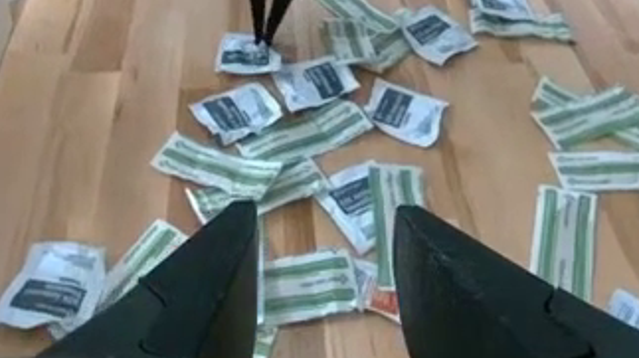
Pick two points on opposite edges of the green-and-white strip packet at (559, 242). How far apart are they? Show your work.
Physical size ≈ 3.7 cm
Endpoints: (532, 240), (595, 245)
Apparent size = sqrt((595 - 532)^2 + (245 - 240)^2) = 63 px
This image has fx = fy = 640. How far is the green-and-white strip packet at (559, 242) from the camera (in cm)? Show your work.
Distance = focal length * physical size / apparent size = 640 * 3.7 / 63 = 37.6 cm
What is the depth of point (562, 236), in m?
0.380
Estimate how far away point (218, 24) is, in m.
0.516
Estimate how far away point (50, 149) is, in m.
0.417
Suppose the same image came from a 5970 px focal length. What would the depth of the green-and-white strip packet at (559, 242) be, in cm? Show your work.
Distance = focal length * physical size / apparent size = 5970 * 3.7 / 63 = 350.6 cm
